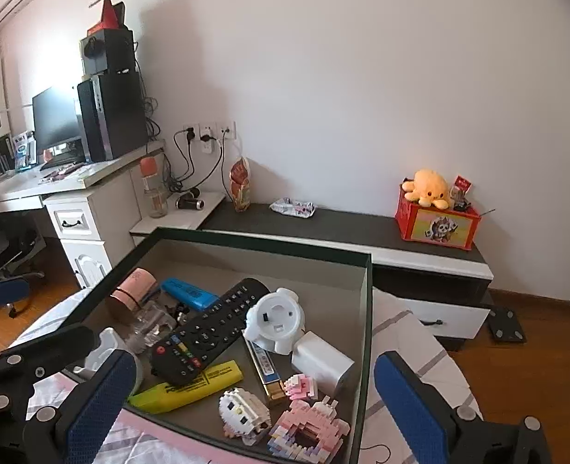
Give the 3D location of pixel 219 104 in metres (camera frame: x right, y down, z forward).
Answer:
(-0.269, -0.565, 1.141)

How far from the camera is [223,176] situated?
129.9 cm

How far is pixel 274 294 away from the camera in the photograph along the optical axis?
23.1 centimetres

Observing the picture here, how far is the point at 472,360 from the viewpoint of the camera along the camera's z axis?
39.07 inches

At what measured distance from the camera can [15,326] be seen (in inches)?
40.14

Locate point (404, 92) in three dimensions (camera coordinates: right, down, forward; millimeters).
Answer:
(494, -576, 992)

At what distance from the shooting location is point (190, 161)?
1.275 meters

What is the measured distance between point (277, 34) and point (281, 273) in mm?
1057

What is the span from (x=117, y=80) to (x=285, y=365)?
47.52 inches

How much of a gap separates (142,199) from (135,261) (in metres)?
0.916

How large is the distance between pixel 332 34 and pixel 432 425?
122.4 centimetres

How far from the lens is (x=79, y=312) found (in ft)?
0.744

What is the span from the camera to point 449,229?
1002mm

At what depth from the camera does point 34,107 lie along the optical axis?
105.7cm

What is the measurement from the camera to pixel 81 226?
886 mm

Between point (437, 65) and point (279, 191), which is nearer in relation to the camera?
point (437, 65)

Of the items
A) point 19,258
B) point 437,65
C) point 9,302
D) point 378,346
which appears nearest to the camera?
point 9,302

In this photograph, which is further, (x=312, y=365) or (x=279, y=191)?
(x=279, y=191)

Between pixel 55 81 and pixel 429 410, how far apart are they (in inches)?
79.56

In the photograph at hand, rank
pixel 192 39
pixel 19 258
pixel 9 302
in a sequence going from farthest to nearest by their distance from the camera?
pixel 19 258 > pixel 192 39 > pixel 9 302

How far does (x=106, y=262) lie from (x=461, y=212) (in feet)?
4.595

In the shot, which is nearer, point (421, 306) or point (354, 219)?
point (421, 306)

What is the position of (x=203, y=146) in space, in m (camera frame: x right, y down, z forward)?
(-0.362, -0.399, 1.237)
